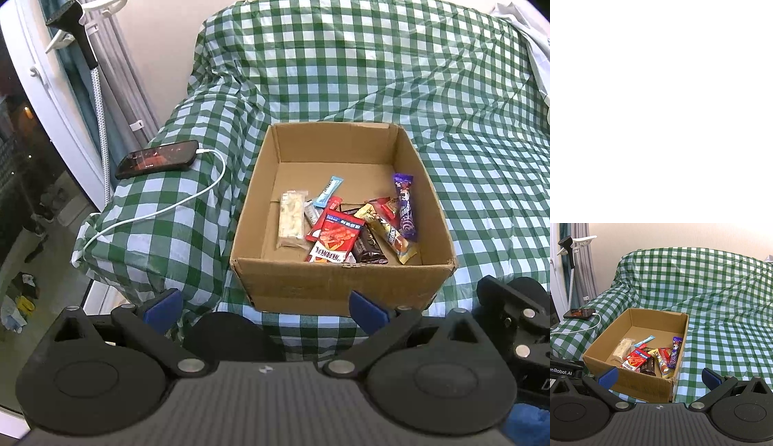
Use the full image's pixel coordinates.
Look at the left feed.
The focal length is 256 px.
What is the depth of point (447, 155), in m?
0.549
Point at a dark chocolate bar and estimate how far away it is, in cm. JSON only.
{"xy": [369, 248], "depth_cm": 37.6}
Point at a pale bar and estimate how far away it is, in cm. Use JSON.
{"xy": [291, 219], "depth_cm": 42.8}
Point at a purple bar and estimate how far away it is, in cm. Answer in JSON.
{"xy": [405, 205], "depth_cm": 38.8}
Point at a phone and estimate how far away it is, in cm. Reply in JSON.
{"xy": [157, 160], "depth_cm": 41.9}
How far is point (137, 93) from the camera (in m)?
0.861
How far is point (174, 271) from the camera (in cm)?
32.4
